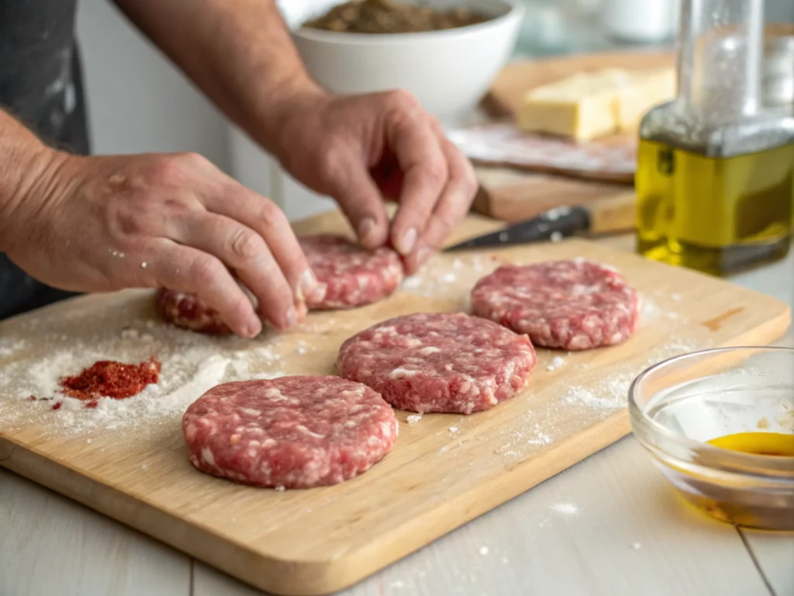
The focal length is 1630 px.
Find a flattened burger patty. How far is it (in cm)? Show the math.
Pixel: (288, 431)
Endpoints: (184, 433), (396, 428)
Size in pixels = sqrt((396 - 184)**2 + (433 - 428)**2) = 212 px
Actual size ~ 9.4 cm
Depth = focal length * actual size / size in pixels = 1630 * 9.4 / 212 = 72.3 cm
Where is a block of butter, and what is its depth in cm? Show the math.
Pixel: (595, 102)
Endpoints: (519, 119), (674, 86)
Size in pixels = sqrt((674 - 519)**2 + (119 - 86)**2) = 158 px
Actual size ~ 11.2 cm
Depth = focal length * actual size / size in pixels = 1630 * 11.2 / 158 = 115.5 cm
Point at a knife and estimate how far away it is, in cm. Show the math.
Pixel: (560, 224)
Endpoints: (443, 250), (633, 205)
Size in pixels = sqrt((633 - 443)**2 + (250 - 205)**2) = 195 px
Actual size ~ 11.8 cm
Depth = focal length * actual size / size in pixels = 1630 * 11.8 / 195 = 98.6 cm
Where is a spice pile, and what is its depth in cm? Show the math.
Pixel: (108, 382)
Endpoints: (30, 397), (159, 370)
Size in pixels = sqrt((159 - 30)**2 + (397 - 370)**2) = 132 px
Actual size ~ 6.4 cm
Depth = focal length * actual size / size in pixels = 1630 * 6.4 / 132 = 79.0 cm
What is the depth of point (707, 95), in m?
0.917
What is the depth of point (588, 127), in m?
1.132
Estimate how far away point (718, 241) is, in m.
0.931
